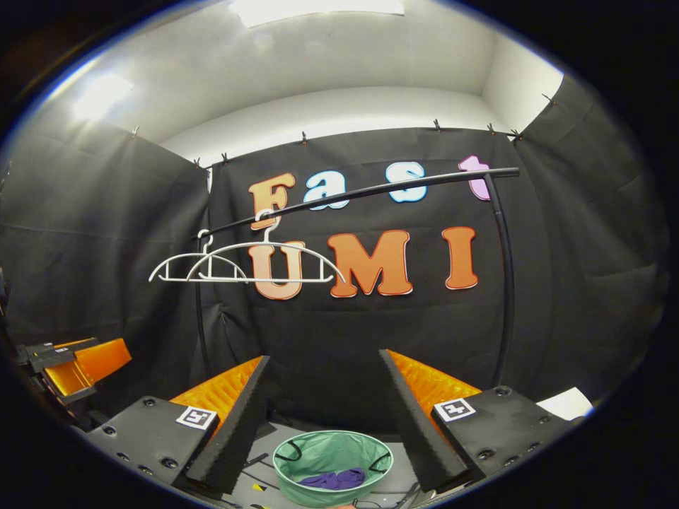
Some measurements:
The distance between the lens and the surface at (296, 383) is 106 centimeters.
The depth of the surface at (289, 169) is 121 centimeters.
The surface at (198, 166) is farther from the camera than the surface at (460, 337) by 31 centimeters.
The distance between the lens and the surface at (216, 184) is 131 centimeters.
